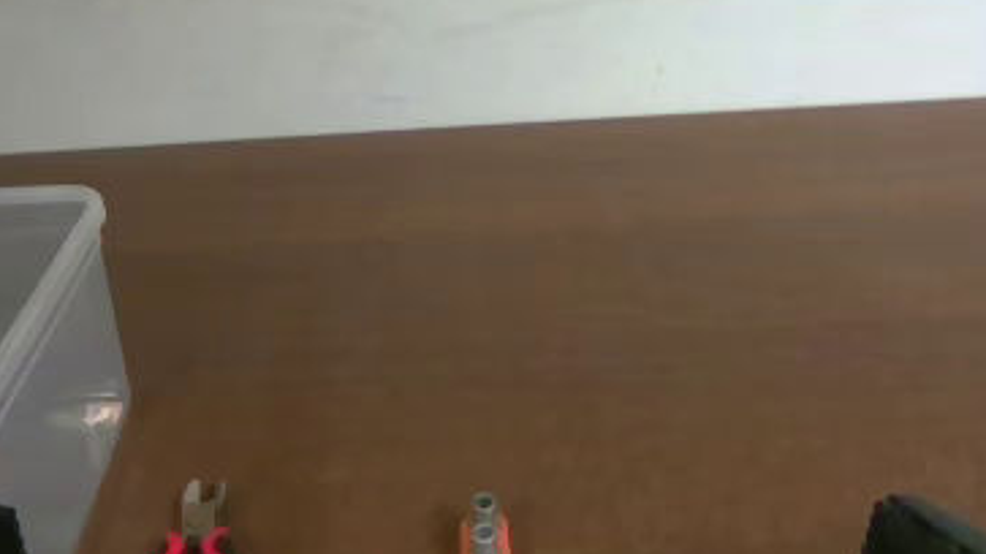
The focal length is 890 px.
Operator: For the pliers at pixel x=196, y=547 to end up horizontally centred in the image, which way sideways does it need to move?
a: left
b: right
Robot: b
Operator: Does a 0.095 metres forward stroke of the gripper carry the fingertips past the pliers at pixel x=196, y=547?
a: No
b: Yes
Robot: a
